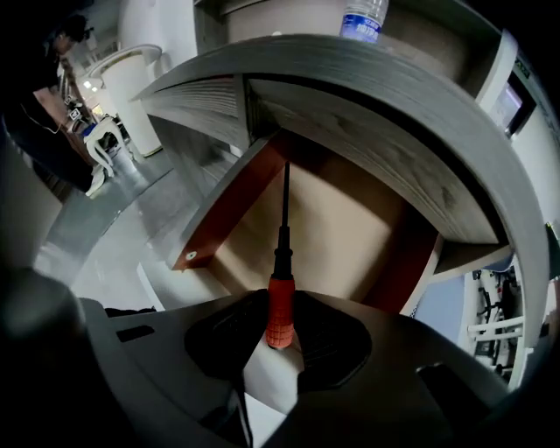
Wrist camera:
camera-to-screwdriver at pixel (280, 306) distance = 9.4 cm
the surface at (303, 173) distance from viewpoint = 14.6 cm
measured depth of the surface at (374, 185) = 13.1 cm
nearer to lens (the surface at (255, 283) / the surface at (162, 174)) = The surface at (255, 283)
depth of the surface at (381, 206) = 12.7 cm
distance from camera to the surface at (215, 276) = 14.9 cm
